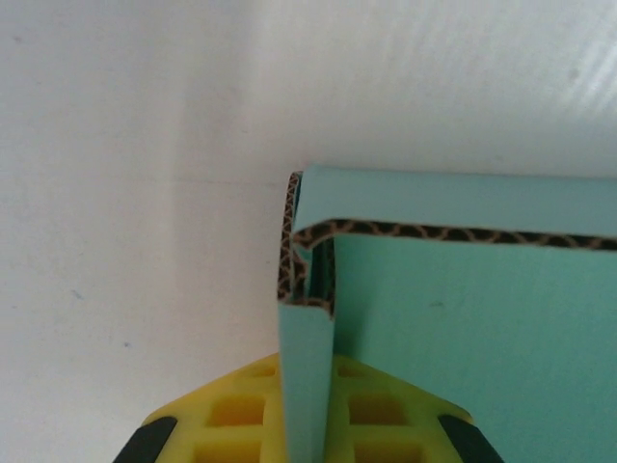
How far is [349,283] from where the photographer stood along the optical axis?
0.271ft

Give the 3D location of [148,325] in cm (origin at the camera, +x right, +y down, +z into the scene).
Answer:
(-4.0, 2.4, 9.7)

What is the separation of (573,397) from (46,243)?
132 millimetres

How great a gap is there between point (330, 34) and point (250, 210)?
0.036 metres

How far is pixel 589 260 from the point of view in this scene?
75 millimetres

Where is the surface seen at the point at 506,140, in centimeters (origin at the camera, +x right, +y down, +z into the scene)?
(3.5, -1.6, 6.5)

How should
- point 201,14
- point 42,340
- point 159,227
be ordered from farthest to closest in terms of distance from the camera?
point 42,340 → point 159,227 → point 201,14

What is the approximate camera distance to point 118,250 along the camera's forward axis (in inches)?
3.42

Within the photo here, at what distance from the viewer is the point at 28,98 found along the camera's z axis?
0.237 ft

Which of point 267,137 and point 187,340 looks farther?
point 187,340

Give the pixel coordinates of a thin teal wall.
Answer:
(307, 367)

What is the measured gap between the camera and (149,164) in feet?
0.249

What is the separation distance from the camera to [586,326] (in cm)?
8.2

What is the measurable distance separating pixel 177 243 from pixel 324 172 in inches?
1.50

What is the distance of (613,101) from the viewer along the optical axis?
60 millimetres

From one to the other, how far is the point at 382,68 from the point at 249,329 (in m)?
0.065

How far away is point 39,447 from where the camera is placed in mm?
132

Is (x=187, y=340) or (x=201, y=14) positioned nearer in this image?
(x=201, y=14)
